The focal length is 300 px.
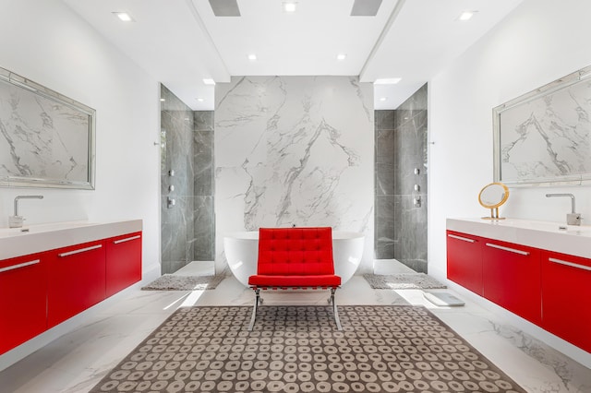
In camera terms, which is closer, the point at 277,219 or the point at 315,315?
the point at 315,315

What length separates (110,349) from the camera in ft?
7.23

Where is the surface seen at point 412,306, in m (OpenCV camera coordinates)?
(1.16, 1.09, 3.02)

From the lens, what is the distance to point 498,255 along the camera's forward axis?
2.16 metres

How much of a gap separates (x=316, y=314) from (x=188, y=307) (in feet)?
4.14

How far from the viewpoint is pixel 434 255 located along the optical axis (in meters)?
4.16

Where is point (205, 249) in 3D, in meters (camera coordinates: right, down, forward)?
(-1.60, 0.94, 5.40)

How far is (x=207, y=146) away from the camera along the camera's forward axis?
542 centimetres

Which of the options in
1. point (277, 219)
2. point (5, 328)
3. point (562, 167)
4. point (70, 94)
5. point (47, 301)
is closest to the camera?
point (5, 328)

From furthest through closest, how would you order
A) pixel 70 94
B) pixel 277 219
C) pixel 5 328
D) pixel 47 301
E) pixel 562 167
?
pixel 277 219, pixel 70 94, pixel 562 167, pixel 47 301, pixel 5 328

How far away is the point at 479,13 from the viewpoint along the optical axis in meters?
2.68

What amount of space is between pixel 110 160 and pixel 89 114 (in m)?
0.51

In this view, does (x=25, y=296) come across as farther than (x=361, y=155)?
No

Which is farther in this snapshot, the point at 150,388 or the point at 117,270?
the point at 117,270

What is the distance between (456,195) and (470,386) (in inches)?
93.0

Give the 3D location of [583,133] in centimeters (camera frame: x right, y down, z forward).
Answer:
(195, -43, 206)

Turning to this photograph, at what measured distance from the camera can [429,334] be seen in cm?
240

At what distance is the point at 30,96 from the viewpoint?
2.24m

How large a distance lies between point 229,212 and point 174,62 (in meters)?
2.02

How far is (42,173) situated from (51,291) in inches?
40.5

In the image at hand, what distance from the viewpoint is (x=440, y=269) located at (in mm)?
3959

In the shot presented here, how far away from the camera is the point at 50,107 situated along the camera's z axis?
2426mm

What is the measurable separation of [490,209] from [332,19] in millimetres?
2407
